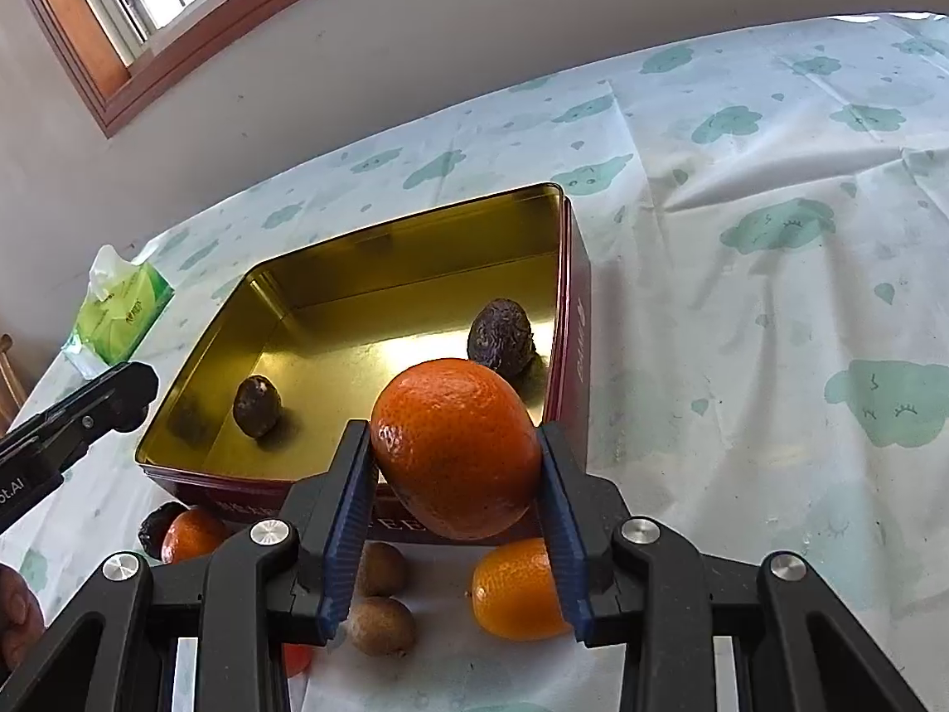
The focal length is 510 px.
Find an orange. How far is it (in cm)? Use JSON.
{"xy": [453, 435], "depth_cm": 9.8}
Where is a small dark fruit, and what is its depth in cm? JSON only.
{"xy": [255, 398], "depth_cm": 28.1}
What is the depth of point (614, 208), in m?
0.303
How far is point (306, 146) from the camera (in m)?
0.800
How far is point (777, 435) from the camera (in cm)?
15.9
